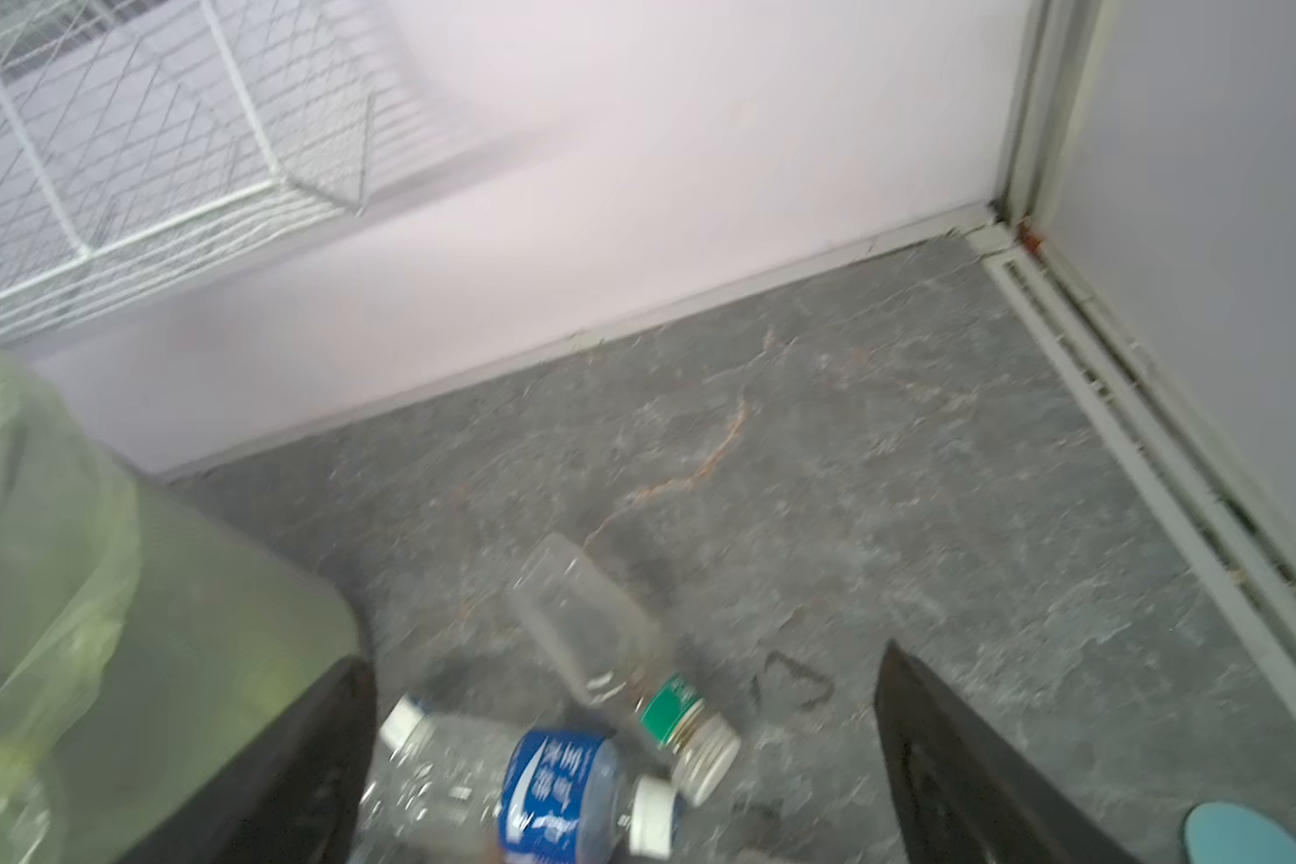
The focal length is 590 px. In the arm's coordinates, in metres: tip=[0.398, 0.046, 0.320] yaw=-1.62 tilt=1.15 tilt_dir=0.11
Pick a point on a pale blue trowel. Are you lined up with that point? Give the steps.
Pale blue trowel: pixel (1249, 859)
Going straight down, the gripper lands at: (807, 789)
Error right in the picture ≈ 0.187 m
Error up in the picture ≈ -0.030 m
Picture right, in the arm's axes = (cos(yaw), sin(yaw)) = (cos(-1.62), sin(-1.62)) = (-0.049, -0.999)
Picture up, in the arm's axes = (-sin(yaw), cos(yaw)) = (0.999, -0.049)
Move = error right · picture right + error up · picture up = 0.187 · (-0.049, -0.999) + (-0.030) · (0.999, -0.049) = (-0.039, -0.185) m
Target = tip + move = (0.398, 0.046) + (-0.039, -0.185) = (0.359, -0.139) m
Length of the move = √((-0.039)² + (-0.185)²) = 0.189 m
Lined up (within 0.02 m)? 0.189 ≥ 0.02, so no
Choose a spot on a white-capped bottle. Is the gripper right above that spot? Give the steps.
White-capped bottle: pixel (607, 647)
Going straight down, the gripper lands at: (807, 789)
Error right in the picture ≈ -0.098 m
Error up in the picture ≈ 0.065 m
Picture right, in the arm's axes = (cos(yaw), sin(yaw)) = (cos(-1.62), sin(-1.62)) = (-0.049, -0.999)
Picture up, in the arm's axes = (-sin(yaw), cos(yaw)) = (0.999, -0.049)
Move = error right · picture right + error up · picture up = -0.098 · (-0.049, -0.999) + 0.065 · (0.999, -0.049) = (0.070, 0.095) m
Target = tip + move = (0.398, 0.046) + (0.070, 0.095) = (0.468, 0.141) m
Length of the move = √(0.070² + 0.095²) = 0.118 m
Lined up (within 0.02 m)? 0.118 ≥ 0.02, so no
